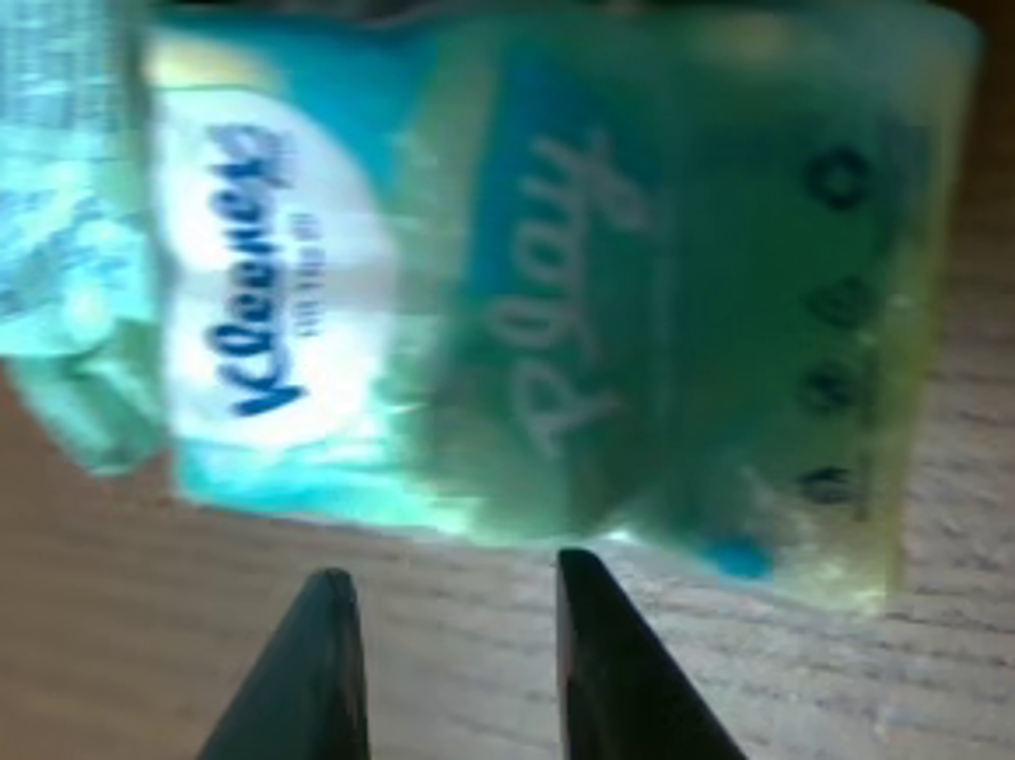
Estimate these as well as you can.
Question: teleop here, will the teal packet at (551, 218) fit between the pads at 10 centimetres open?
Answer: yes

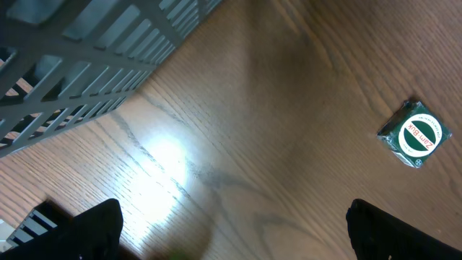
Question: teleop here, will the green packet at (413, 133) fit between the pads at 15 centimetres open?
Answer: yes

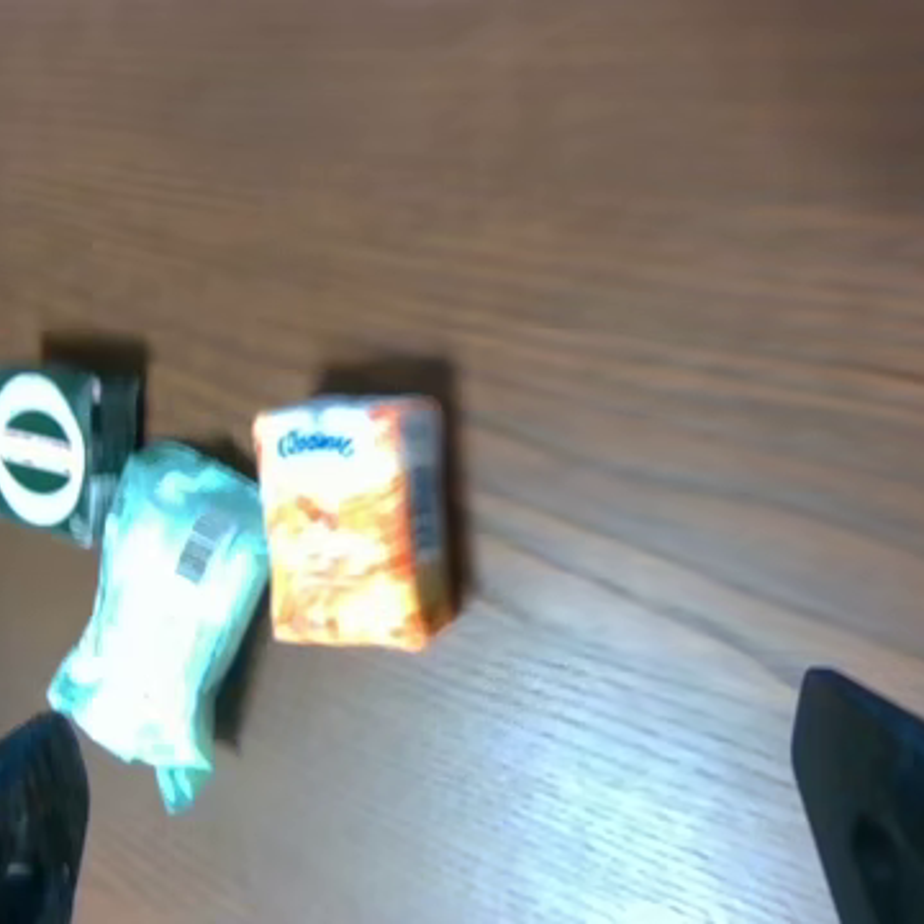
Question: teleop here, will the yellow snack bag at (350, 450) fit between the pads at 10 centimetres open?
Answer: yes

